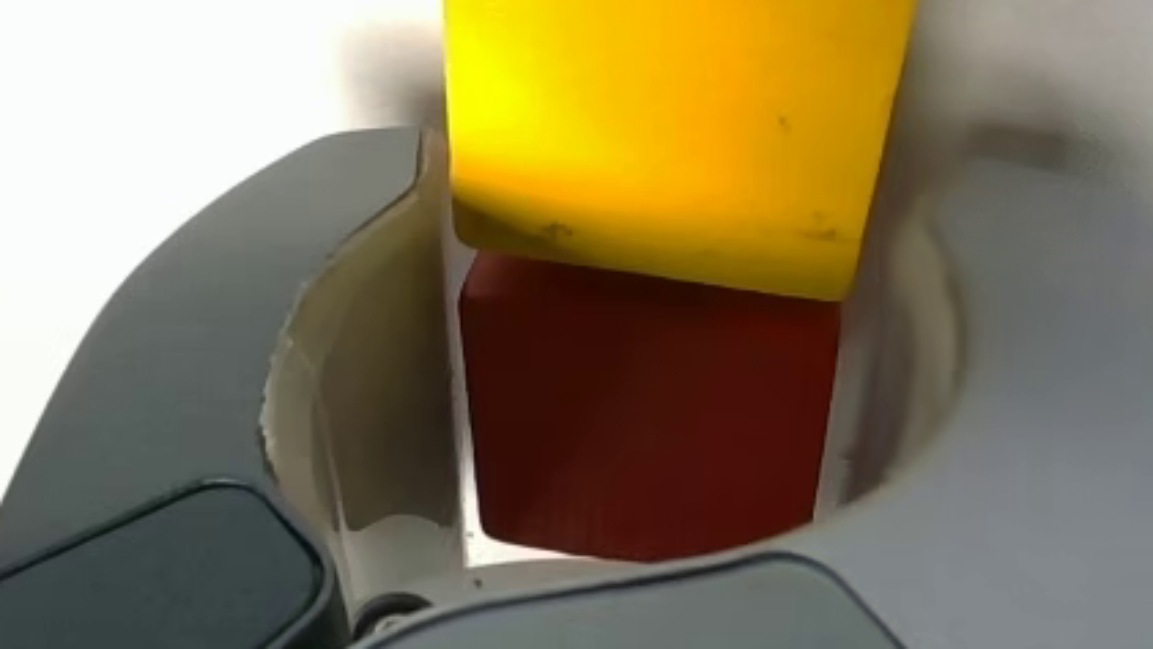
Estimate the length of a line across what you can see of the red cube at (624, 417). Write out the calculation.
Physical span ≈ 3.8 cm
Opposite edges: (470, 395), (823, 446)
Span in the image = √((823 - 470)² + (446 - 395)²) = 357 px
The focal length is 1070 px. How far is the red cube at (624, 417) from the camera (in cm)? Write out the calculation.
Distance = focal length × physical span / span in the image = 1070 × 3.8 / 357 = 11.4 cm
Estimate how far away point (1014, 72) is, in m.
0.124
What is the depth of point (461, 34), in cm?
10.1
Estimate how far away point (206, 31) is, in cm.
15.7
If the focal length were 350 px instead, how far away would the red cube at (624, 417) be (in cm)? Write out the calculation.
Distance = focal length × physical span / span in the image = 350 × 3.8 / 357 = 3.7 cm
